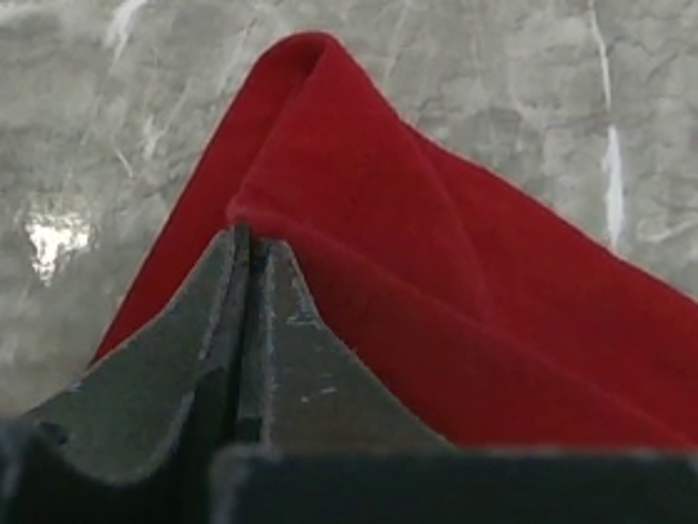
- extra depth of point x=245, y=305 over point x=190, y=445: 4.0 cm
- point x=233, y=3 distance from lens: 25.5 cm
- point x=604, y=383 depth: 27.6 cm
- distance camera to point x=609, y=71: 28.0 cm
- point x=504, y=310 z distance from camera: 26.7 cm
